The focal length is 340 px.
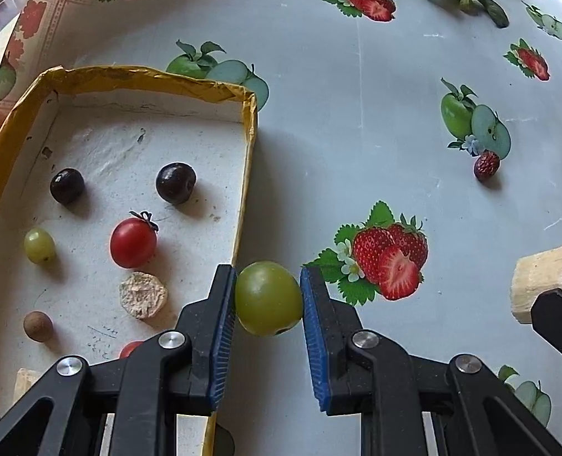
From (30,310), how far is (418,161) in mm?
327

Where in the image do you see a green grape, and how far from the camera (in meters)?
[269, 298], 0.111 meters

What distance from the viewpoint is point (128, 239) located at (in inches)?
7.73

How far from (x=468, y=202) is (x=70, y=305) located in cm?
32.2

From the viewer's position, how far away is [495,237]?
0.255 metres

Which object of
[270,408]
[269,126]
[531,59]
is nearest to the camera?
[270,408]

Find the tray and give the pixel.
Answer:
(247, 134)

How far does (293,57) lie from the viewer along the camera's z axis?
27.6cm

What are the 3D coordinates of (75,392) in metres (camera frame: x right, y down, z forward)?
(-0.043, 0.037, 0.058)

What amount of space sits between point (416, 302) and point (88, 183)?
0.260m

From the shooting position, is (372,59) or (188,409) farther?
(372,59)

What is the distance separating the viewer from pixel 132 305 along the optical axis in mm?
194

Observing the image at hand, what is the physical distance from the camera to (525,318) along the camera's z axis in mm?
122

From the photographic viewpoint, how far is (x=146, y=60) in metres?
0.263

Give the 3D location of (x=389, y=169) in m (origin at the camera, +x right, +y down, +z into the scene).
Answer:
(0.089, -0.046, 0.265)

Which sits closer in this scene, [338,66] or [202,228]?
[202,228]

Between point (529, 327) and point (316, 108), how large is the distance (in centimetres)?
26.4

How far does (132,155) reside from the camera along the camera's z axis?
0.798ft

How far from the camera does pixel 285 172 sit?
0.254 meters
